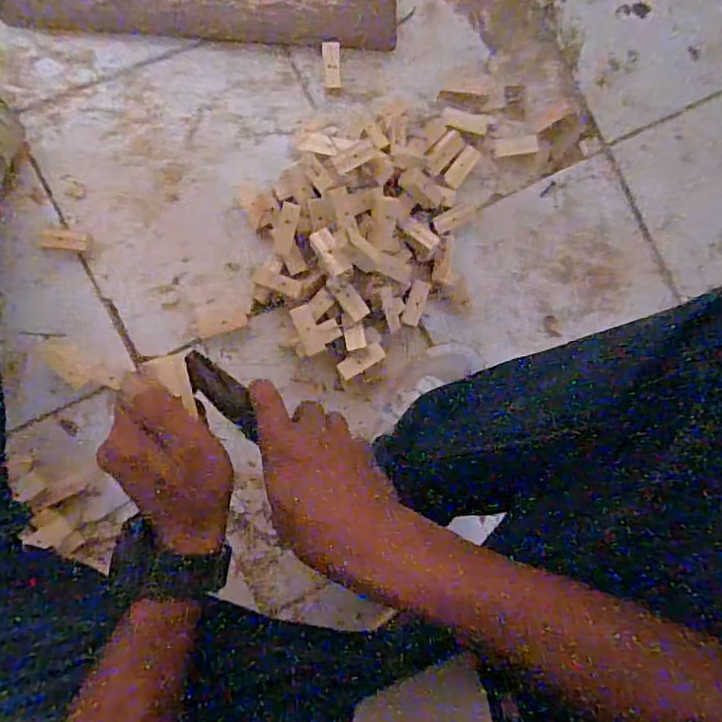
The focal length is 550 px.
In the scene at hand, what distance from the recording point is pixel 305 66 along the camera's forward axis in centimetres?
62.0

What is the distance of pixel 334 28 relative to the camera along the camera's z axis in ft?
2.018

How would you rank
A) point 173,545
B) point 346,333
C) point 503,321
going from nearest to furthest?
point 173,545, point 346,333, point 503,321

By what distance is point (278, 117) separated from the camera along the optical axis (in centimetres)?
62.0

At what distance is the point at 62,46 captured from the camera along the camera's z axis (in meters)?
0.593

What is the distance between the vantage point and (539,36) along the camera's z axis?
656 mm

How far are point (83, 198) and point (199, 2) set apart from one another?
251 mm

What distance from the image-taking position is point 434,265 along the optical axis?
62.1 cm

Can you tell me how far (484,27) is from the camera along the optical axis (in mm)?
647

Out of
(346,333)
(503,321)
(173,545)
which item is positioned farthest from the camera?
(503,321)

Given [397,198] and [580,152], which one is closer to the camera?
[397,198]

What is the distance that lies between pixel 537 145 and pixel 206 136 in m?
0.381

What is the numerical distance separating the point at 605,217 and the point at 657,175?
0.096 metres

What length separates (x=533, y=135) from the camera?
0.647 metres

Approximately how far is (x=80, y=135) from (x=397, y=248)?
365mm

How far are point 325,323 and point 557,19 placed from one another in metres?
0.463

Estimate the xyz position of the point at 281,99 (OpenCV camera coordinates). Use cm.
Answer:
(-8.9, -29.5, 62.0)

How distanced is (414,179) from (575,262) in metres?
0.225

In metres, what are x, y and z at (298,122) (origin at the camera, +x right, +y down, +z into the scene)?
(-0.070, -0.269, 0.620)

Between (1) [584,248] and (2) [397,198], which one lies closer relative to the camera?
(2) [397,198]

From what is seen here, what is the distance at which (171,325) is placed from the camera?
594 mm

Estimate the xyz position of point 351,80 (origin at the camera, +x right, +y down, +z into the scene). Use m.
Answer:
(-0.010, -0.317, 0.622)

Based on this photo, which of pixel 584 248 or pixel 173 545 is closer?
pixel 173 545
